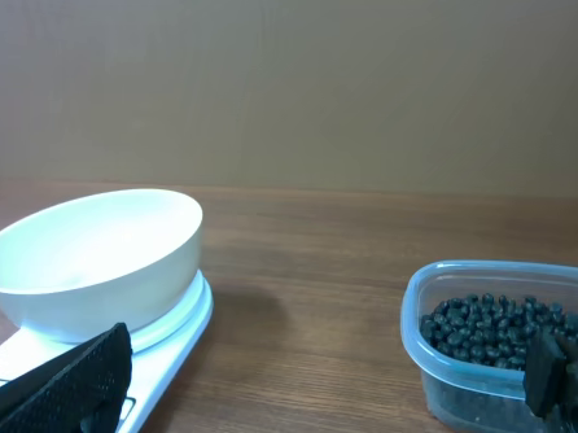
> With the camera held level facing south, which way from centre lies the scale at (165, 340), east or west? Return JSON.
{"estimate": "east"}
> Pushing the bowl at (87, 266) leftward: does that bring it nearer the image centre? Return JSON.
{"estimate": "no"}
